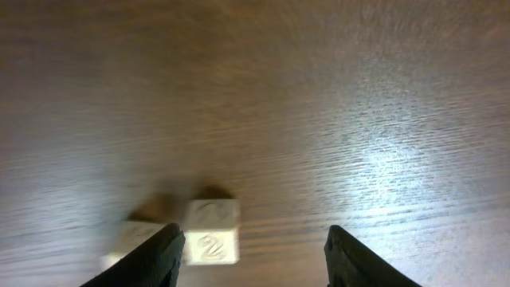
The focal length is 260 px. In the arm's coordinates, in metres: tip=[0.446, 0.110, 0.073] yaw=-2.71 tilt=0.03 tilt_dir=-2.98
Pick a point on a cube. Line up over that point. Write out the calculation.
Cube: pixel (211, 248)
Spot straight below the gripper: (249, 144)
Offset right in the picture: about -0.025 m
Offset up in the picture: about -0.061 m
Picture right, in the arm's axes = (cos(yaw), sin(yaw)) = (cos(-2.71), sin(-2.71)) = (-0.908, -0.418)
Picture up, in the arm's axes = (-sin(yaw), cos(yaw)) = (0.418, -0.908)
Move = offset right * picture right + offset up * picture up = -0.025 * (-0.908, -0.418) + (-0.061) * (0.418, -0.908) = (-0.003, 0.066) m
Goal = tip + move = (0.446, 0.110) + (-0.003, 0.066) = (0.443, 0.176) m
Length of the move = sqrt((-0.003)^2 + 0.066^2) = 0.066 m
Lined up before moving (within 0.02 m)? 0.066 >= 0.02, so no
